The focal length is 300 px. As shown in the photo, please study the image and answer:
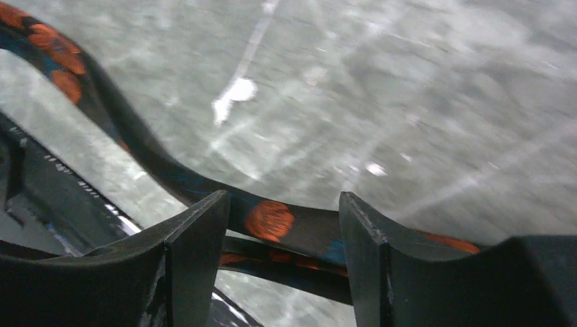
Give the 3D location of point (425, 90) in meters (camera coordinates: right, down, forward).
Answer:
(0.059, -0.031, 0.126)

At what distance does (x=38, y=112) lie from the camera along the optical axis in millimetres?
222

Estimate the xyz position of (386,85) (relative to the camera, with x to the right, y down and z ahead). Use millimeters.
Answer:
(44, -35, 131)

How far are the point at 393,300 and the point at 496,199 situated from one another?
0.089m

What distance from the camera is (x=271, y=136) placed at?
159 mm

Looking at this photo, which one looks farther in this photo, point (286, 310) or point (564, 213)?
point (286, 310)

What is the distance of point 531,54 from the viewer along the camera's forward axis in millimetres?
109

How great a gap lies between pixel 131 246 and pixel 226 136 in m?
0.096

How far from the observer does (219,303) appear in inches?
8.18

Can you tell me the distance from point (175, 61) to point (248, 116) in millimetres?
53

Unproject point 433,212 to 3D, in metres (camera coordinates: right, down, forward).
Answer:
(0.068, 0.023, 0.139)

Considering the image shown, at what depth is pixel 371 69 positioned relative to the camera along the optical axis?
0.132 metres

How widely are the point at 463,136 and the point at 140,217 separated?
207 mm

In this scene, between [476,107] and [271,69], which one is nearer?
[476,107]

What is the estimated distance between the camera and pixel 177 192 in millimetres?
188

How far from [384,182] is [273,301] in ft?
0.354

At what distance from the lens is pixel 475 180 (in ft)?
0.422

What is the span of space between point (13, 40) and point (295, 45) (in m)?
0.199

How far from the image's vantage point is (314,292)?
17.4cm

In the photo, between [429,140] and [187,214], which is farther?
[429,140]

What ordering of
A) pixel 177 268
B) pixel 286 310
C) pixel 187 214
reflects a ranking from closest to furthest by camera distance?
pixel 177 268 < pixel 187 214 < pixel 286 310

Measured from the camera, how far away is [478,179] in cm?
12.8

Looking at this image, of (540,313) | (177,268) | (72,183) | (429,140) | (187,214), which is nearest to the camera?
(540,313)
